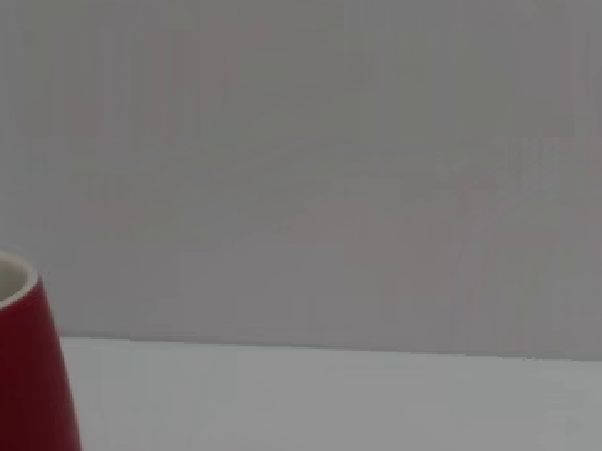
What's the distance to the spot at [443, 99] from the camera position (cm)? 41.1cm
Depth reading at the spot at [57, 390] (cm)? 25.3cm
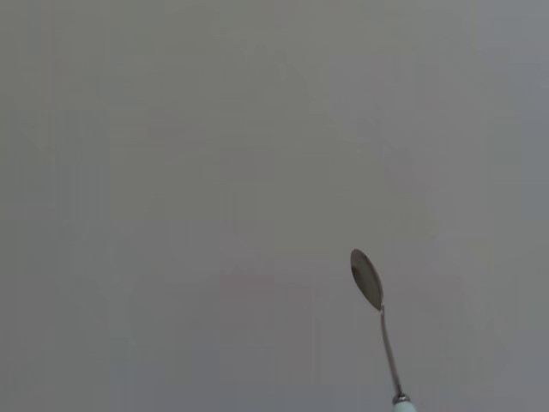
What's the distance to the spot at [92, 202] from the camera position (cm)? 39.0cm
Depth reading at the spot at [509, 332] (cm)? 36.2cm
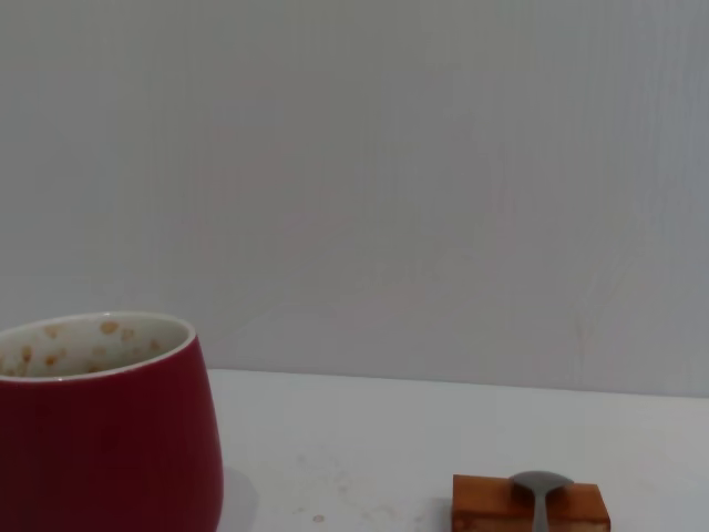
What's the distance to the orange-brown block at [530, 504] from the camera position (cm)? 27.0cm
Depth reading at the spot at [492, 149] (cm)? 40.5cm
